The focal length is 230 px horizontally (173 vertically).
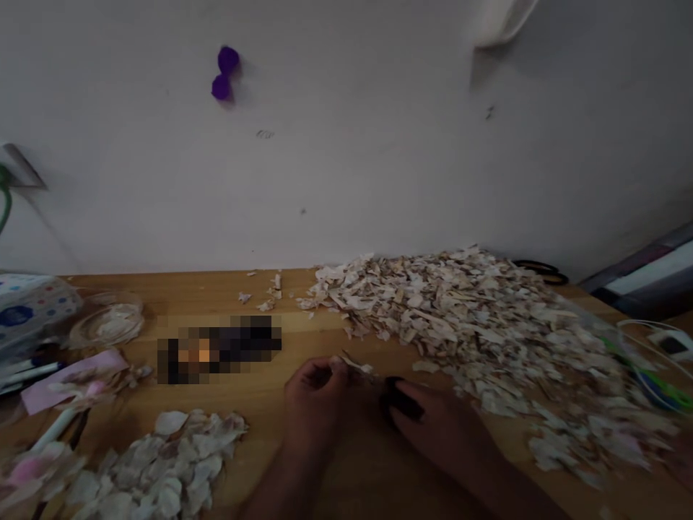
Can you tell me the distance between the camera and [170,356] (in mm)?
280

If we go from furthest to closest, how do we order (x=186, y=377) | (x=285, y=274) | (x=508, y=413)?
(x=285, y=274)
(x=508, y=413)
(x=186, y=377)

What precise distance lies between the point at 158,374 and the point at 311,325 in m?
0.245

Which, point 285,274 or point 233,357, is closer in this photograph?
point 233,357

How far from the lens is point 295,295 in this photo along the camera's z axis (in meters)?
0.455

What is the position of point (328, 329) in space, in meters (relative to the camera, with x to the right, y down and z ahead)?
(-0.034, 0.160, 0.401)

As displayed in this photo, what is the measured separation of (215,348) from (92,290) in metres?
0.297

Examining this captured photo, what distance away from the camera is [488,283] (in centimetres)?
52.5

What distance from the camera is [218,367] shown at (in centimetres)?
31.1

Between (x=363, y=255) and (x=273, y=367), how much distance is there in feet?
1.100

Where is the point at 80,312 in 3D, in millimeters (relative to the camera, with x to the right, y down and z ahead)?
(-429, 114, 287)

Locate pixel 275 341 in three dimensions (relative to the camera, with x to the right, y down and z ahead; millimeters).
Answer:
(-113, 172, 348)

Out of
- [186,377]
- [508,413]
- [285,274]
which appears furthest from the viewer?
[285,274]

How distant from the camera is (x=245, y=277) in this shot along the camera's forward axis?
46.4 cm

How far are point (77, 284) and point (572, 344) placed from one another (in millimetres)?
901

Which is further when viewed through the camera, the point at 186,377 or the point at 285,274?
the point at 285,274

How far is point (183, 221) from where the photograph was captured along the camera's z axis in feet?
1.445

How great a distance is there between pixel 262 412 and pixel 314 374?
88 millimetres

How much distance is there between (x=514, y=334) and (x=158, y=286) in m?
0.647

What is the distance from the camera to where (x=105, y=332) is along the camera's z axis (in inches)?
11.27

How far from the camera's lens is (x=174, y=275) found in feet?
1.386

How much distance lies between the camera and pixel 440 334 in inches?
16.10
